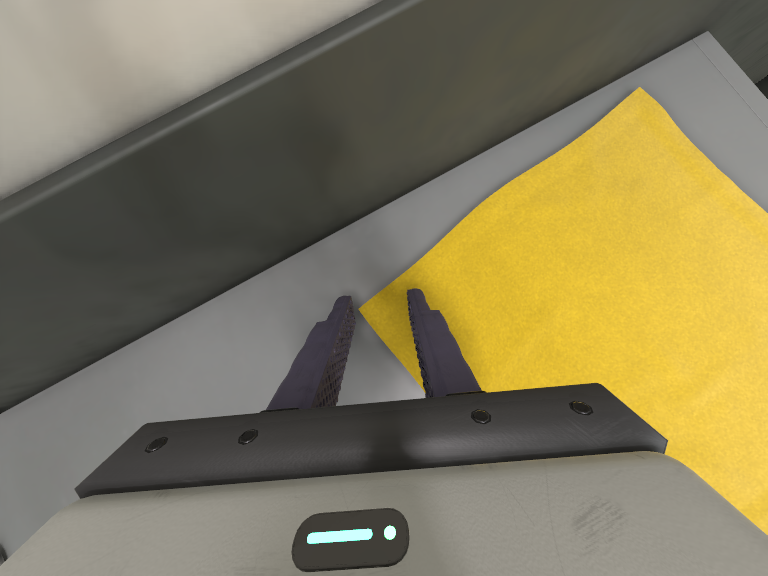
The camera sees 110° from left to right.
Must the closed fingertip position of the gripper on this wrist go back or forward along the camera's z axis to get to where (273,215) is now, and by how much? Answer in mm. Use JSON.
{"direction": "back", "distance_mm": 27}

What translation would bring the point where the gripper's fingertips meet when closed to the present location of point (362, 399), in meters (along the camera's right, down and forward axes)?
(-0.016, 0.079, 0.021)

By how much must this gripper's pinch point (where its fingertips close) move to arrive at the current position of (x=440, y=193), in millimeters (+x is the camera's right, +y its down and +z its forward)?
(54, -101, 41)

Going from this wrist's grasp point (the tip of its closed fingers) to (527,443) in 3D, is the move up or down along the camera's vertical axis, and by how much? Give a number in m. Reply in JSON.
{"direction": "down", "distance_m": 0.019}

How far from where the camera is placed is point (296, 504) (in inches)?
2.00

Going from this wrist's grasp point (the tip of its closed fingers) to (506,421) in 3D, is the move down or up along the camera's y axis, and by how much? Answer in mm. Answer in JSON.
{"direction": "down", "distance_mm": 17}

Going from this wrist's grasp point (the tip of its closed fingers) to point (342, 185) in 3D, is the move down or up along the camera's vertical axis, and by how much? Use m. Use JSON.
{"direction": "up", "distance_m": 0.086}

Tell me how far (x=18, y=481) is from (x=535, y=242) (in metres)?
0.49

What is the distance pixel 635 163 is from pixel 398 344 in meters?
0.26

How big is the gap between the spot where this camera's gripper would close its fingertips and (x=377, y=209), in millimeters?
100

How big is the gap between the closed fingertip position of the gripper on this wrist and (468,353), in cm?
8.5

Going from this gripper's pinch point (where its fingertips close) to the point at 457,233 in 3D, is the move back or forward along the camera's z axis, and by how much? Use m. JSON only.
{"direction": "forward", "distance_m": 0.030}

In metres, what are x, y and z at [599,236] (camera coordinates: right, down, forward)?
(0.184, -0.044, 0.233)

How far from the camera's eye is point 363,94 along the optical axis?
0.13 m

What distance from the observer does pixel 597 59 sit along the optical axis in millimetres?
208

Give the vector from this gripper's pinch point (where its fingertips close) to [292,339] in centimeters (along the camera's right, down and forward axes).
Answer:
(-7.8, 3.1, 3.0)

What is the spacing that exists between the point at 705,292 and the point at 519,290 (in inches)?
5.86

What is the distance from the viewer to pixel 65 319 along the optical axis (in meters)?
0.17

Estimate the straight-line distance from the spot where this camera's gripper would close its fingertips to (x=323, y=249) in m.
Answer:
0.08

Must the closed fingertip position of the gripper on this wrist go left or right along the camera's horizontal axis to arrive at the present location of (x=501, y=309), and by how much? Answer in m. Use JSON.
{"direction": "right", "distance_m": 0.101}
